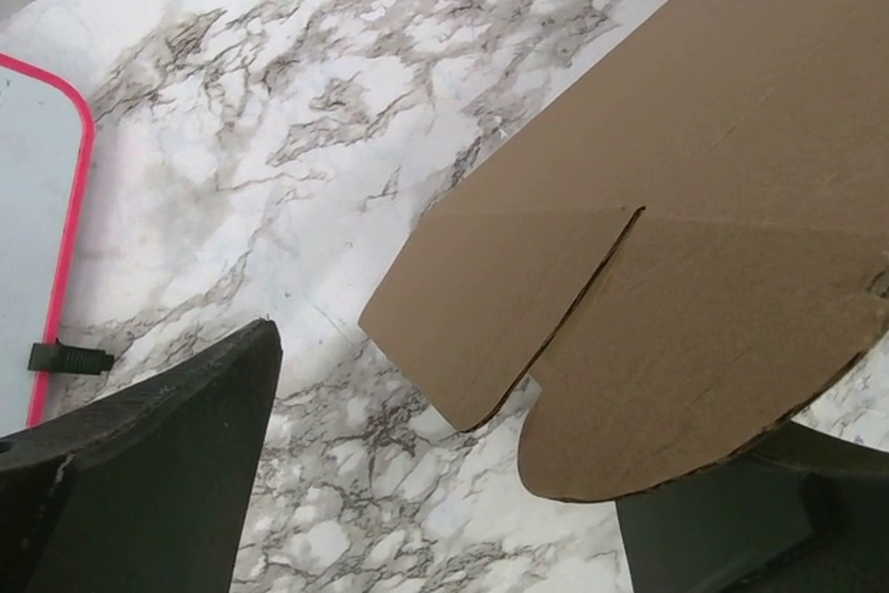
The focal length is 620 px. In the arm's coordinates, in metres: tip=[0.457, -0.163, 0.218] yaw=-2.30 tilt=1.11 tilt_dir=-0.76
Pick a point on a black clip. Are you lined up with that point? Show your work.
Black clip: at (57, 357)
Going straight down, the gripper lands at: (420, 377)
Gap right in the image ≈ -0.173 m
Gap up in the image ≈ 0.006 m
Image right, in the arm's axes = (cos(yaw), sin(yaw)) = (cos(-2.30), sin(-2.30)) = (-0.666, -0.746)
Image up, in the arm's axes = (-sin(yaw), cos(yaw)) = (0.746, -0.666)
Move = gap right · image right + gap up · image up = -0.173 · (-0.666, -0.746) + 0.006 · (0.746, -0.666) = (0.120, 0.125) m
Goal = tip + move = (0.457, -0.163) + (0.120, 0.125) = (0.577, -0.038) m
Distance to move = √(0.120² + 0.125²) = 0.173 m
Lined up (within 0.02 m)? 0.173 ≥ 0.02, so no
